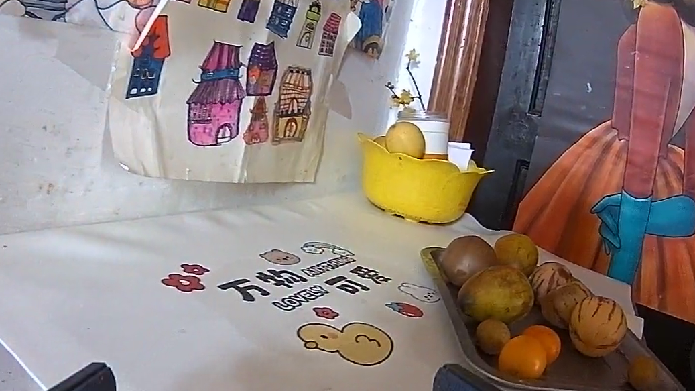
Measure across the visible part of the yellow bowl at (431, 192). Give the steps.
True size: about 16.7 cm
Edge pixels: (362, 171), (471, 197)
Apparent size = sqrt((471 - 362)^2 + (197 - 171)^2) = 112 px
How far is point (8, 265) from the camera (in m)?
0.312
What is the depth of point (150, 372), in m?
0.244
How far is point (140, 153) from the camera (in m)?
0.431
